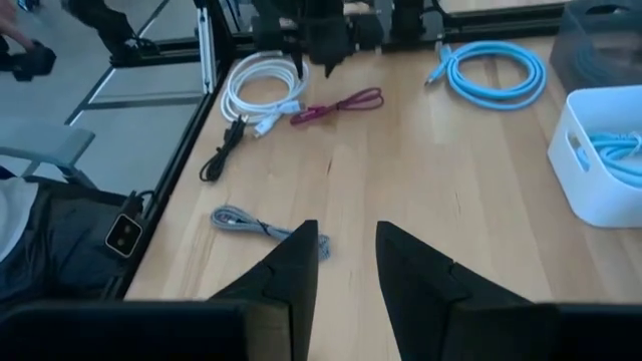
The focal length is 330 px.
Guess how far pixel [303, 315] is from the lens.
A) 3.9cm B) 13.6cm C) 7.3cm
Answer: C
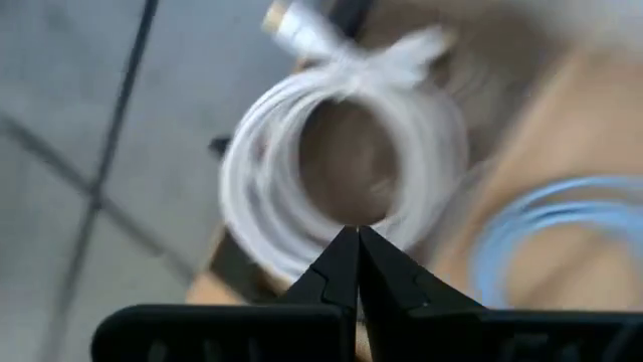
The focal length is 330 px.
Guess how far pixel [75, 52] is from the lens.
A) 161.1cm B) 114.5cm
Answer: A
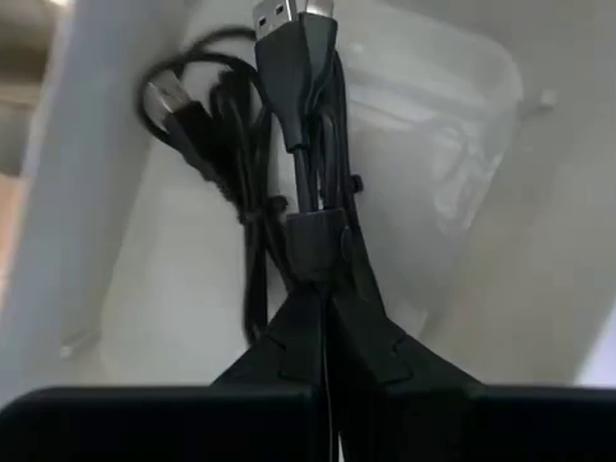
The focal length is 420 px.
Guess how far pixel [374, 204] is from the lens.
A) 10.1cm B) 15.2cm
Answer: B
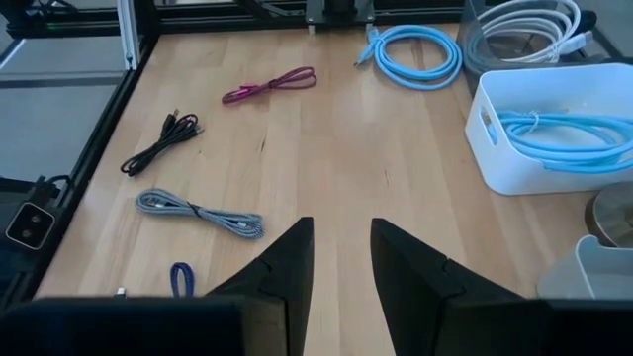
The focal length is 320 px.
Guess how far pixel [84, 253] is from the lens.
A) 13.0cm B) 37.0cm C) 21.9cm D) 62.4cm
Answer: B
